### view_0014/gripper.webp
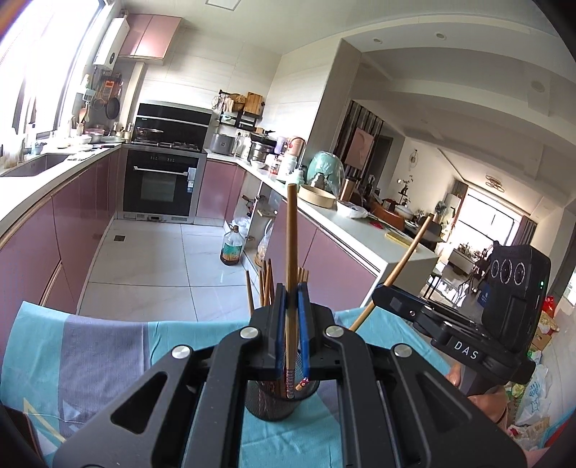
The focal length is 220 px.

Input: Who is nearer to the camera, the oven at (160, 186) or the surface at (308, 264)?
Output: The surface at (308, 264), by the look of it.
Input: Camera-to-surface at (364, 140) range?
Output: The depth is 3.48 metres.
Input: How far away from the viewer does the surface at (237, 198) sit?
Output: It's about 2.17 metres away.
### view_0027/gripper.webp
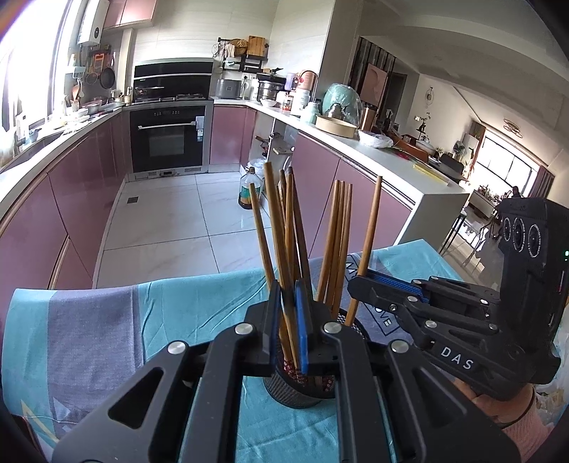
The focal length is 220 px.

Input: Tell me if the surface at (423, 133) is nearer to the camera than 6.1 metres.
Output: yes
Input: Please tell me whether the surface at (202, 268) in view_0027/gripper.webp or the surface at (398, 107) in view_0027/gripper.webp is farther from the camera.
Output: It would be the surface at (398, 107) in view_0027/gripper.webp.
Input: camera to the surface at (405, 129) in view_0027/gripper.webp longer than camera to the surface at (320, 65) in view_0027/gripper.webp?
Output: yes
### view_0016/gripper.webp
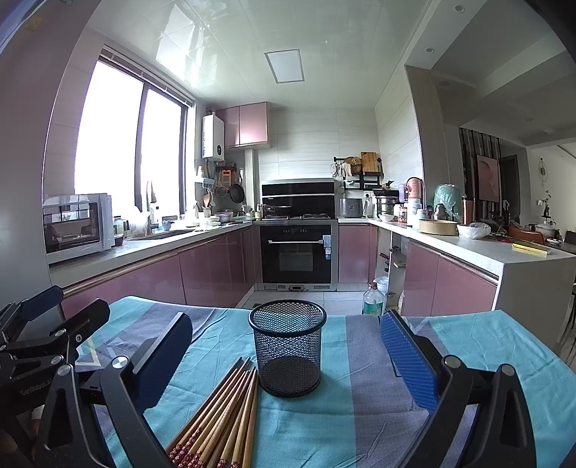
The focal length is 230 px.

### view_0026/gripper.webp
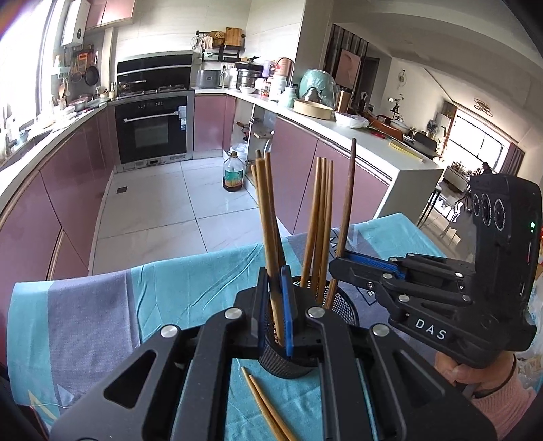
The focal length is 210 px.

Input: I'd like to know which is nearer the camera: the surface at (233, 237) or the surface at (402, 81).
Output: The surface at (233, 237), by the look of it.
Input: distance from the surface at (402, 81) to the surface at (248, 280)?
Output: About 5.26 metres apart.
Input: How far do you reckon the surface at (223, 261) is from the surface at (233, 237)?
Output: Somewhere around 1.08 metres.
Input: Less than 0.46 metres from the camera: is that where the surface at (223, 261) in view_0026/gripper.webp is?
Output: yes
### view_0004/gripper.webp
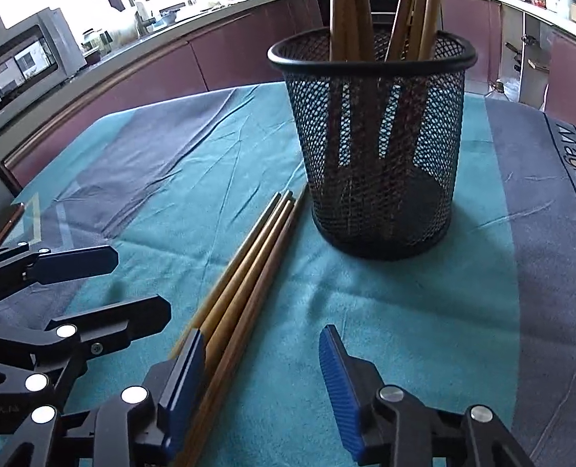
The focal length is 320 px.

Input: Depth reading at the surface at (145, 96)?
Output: About 0.75 metres from the camera.
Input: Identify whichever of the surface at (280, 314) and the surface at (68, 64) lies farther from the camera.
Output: The surface at (68, 64) is farther.
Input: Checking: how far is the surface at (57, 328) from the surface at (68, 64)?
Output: 0.91 metres or so.
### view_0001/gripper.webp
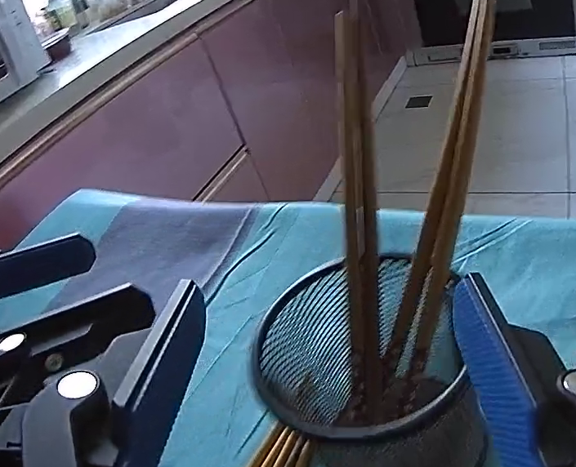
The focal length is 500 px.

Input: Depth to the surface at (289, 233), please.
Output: About 0.38 metres.
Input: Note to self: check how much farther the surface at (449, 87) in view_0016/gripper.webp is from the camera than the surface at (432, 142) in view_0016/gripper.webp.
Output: by 0.24 metres
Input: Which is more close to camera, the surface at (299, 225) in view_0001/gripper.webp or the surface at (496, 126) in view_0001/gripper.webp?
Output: The surface at (299, 225) in view_0001/gripper.webp is the nearer one.
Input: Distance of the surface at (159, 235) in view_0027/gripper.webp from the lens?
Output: Roughly 1.33 metres.
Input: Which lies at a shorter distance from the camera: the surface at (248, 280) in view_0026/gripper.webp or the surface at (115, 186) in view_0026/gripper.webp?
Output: It looks like the surface at (248, 280) in view_0026/gripper.webp is nearer.
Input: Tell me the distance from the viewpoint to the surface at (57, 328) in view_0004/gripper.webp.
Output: Approximately 0.08 metres.
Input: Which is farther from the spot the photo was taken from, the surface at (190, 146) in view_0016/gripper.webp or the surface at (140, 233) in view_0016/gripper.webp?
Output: The surface at (190, 146) in view_0016/gripper.webp is further.
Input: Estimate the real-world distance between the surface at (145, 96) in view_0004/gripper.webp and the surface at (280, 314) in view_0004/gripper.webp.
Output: About 0.84 metres apart.
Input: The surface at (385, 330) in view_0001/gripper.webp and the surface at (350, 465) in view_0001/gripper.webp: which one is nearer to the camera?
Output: The surface at (350, 465) in view_0001/gripper.webp, it seems.
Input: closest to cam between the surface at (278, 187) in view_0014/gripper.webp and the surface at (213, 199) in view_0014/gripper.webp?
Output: That would be the surface at (278, 187) in view_0014/gripper.webp.
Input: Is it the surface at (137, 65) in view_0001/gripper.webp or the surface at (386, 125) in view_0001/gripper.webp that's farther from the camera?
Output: The surface at (386, 125) in view_0001/gripper.webp is deeper.
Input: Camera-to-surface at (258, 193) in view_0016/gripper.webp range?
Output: Estimated at 2.90 metres.
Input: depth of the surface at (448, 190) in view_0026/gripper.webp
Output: 3.19 metres from the camera.
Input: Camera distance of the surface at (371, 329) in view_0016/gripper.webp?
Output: I'd say 0.35 metres.
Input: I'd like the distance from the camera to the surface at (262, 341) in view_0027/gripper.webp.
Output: The surface at (262, 341) in view_0027/gripper.webp sits about 0.08 metres away.
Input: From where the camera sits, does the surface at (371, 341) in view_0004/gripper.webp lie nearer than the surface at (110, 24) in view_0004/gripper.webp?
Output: yes
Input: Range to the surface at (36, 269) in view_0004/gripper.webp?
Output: It's roughly 0.14 metres from the lens.
